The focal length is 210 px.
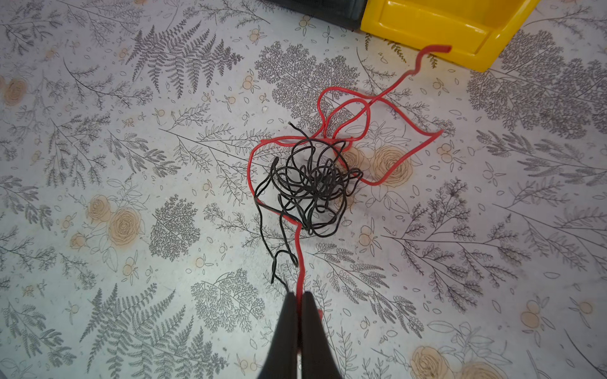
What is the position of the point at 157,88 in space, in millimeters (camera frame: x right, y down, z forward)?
(-175, -111, 262)

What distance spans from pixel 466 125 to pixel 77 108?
453 millimetres

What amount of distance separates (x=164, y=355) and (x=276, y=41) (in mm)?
332

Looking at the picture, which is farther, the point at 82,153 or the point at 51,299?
the point at 82,153

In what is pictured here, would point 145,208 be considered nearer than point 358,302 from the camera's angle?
No

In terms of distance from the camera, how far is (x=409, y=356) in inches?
7.00

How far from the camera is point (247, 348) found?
0.195m

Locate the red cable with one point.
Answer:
(302,273)

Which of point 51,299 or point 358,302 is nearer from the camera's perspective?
point 358,302

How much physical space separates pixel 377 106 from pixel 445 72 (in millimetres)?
76

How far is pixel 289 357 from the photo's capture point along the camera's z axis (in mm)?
61

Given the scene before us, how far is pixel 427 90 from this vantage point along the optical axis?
218 mm

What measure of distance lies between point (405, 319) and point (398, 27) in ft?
0.805

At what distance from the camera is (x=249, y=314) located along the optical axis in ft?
0.656

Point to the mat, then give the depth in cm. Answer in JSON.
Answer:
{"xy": [131, 196], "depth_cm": 23.9}

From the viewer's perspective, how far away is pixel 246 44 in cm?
25.7

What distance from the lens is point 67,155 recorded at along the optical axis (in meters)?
0.261

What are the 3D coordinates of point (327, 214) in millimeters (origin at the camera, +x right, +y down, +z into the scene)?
(27, 28, 208)

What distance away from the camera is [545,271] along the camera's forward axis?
17.7 cm

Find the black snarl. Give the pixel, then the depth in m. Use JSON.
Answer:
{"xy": [312, 183], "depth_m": 0.210}
